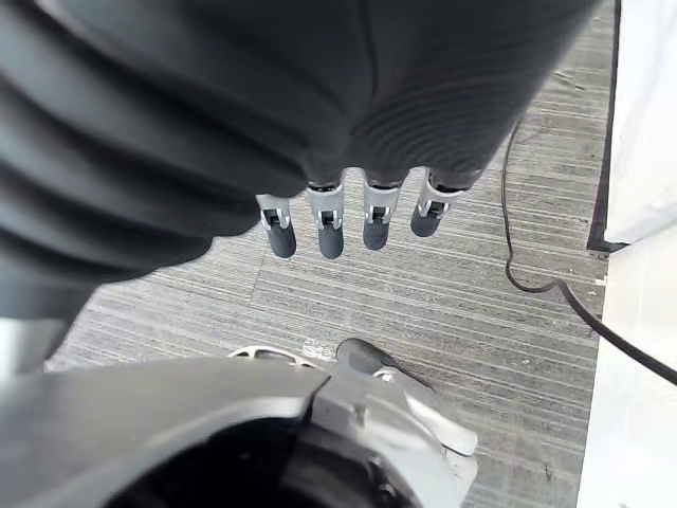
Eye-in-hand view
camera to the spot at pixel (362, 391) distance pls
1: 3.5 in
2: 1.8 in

1

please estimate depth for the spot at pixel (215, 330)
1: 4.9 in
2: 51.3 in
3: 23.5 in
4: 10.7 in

3

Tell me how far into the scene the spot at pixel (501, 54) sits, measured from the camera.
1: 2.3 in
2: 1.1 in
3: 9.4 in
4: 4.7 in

1

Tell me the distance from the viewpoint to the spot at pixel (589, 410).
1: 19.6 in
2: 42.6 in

1

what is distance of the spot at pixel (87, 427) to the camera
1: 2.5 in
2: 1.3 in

1

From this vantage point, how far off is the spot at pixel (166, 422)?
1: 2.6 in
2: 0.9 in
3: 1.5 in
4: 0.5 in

1

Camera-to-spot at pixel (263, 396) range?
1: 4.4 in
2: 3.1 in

2

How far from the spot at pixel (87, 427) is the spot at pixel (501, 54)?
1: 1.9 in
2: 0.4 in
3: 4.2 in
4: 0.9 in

3

